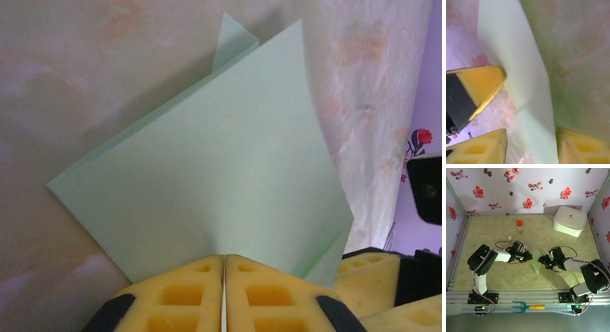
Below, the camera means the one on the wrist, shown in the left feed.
How much farther forward along the tool axis is the sheet at <207, 166> than the fingertips (m)? -> ~0.007 m.
What's the lateral misalignment of the sheet at <207, 166> relative to the jaws (m)? -> Left: 0.005 m.
Given the wrist camera frame, should the end effector be moved up or down to point directly at the sheet at <207, 166>? -> Up.
